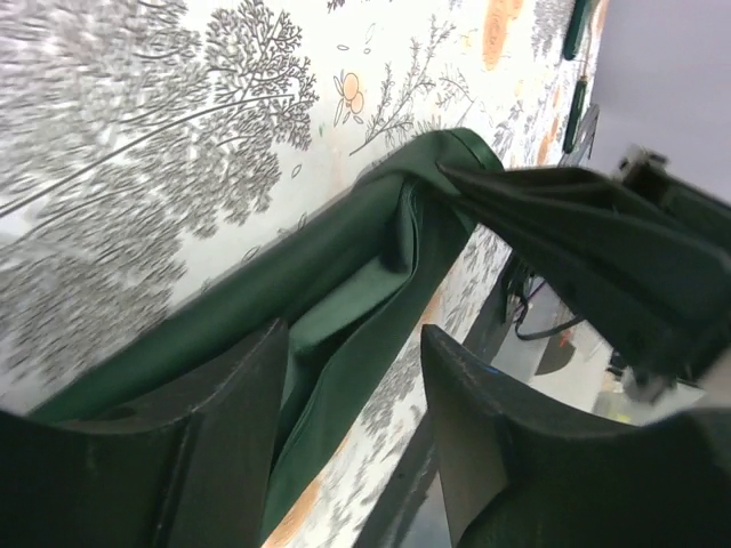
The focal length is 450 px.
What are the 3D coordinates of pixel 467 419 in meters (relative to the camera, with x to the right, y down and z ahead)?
(0.021, 0.027, 0.084)

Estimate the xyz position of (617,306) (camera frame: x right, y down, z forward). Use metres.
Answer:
(0.101, 0.011, 0.172)

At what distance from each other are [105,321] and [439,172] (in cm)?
15.1

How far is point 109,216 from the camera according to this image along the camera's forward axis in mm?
104

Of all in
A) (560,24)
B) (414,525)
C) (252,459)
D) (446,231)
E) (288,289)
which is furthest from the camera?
(414,525)

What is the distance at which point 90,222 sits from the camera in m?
0.101

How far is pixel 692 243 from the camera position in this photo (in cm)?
15.2

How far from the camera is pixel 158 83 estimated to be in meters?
0.106

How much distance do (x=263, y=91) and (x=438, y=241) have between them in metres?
0.120

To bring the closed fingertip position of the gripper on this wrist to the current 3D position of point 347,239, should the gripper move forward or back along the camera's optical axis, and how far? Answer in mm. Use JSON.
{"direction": "forward", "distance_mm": 24}

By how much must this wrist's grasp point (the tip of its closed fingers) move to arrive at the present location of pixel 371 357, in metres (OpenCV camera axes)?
(0.008, 0.018, 0.053)

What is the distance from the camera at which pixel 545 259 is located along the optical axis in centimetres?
19.0

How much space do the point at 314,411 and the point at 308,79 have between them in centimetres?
12.2

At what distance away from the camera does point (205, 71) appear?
0.115m

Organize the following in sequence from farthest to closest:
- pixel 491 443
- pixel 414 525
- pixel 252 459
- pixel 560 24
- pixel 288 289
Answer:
pixel 414 525
pixel 560 24
pixel 288 289
pixel 252 459
pixel 491 443

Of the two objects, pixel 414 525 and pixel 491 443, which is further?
pixel 414 525

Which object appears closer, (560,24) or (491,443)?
(491,443)

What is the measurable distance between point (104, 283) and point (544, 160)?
0.465 m

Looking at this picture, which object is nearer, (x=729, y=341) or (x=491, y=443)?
(x=491, y=443)

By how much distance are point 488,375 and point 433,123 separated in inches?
6.66

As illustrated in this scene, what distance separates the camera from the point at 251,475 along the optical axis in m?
0.099

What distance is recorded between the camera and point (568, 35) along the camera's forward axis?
408 mm

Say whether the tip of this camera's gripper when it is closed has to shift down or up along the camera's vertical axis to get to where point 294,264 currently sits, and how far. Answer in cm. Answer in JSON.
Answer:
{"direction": "up", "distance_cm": 2.3}

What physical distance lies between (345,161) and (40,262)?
0.112m

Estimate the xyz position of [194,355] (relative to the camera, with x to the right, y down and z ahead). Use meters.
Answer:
(-0.046, 0.022, 0.128)

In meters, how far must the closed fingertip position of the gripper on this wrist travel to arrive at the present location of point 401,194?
0.073

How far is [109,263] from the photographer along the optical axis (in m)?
0.107
